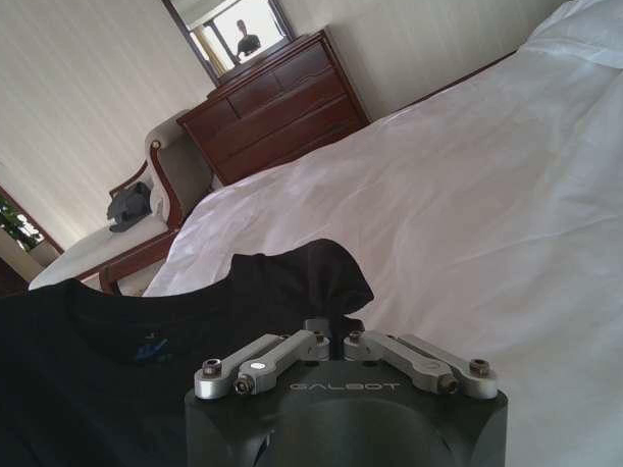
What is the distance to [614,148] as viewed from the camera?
1.728ft

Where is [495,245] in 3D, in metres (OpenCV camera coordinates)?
(0.223, 0.014, 0.482)

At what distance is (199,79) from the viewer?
3.07 m

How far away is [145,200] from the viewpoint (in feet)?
10.10

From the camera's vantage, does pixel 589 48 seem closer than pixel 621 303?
No

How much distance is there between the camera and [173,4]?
2777mm

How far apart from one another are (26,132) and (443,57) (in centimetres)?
347.0

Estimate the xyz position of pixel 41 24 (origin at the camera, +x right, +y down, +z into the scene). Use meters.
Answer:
(-2.020, -1.561, 2.957)

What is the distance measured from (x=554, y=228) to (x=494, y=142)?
29.4 cm

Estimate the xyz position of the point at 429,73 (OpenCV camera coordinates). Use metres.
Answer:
(0.871, -1.175, 2.921)

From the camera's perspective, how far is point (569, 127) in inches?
24.39

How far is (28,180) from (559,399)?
4397 mm

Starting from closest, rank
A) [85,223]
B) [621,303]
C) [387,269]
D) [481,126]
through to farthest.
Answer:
1. [621,303]
2. [387,269]
3. [481,126]
4. [85,223]

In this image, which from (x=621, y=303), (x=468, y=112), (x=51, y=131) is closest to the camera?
(x=621, y=303)

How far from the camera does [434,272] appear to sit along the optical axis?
499 millimetres

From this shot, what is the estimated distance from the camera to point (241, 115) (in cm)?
269.6

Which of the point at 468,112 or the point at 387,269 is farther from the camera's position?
the point at 468,112

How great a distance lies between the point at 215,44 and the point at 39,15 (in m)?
1.33

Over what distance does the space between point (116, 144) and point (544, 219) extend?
3583 mm

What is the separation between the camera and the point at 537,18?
8.719 feet

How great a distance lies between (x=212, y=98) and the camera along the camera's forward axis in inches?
104.61

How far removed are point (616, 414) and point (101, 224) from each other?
4180 mm

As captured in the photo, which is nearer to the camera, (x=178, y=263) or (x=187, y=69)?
(x=178, y=263)
